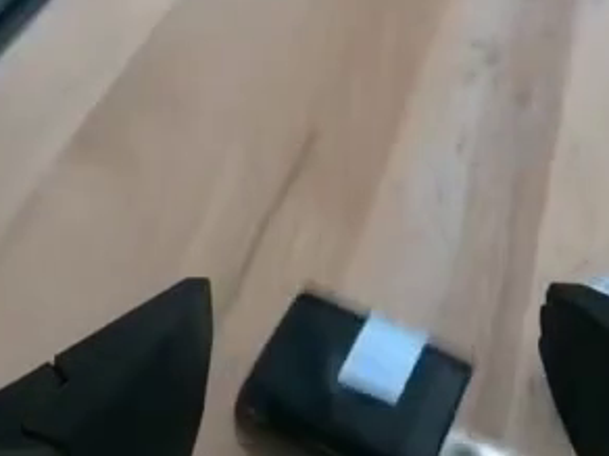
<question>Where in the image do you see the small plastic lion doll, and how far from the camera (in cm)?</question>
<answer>I can't spot any small plastic lion doll.</answer>
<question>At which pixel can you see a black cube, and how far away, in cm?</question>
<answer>x=355, y=398, 12.7 cm</answer>
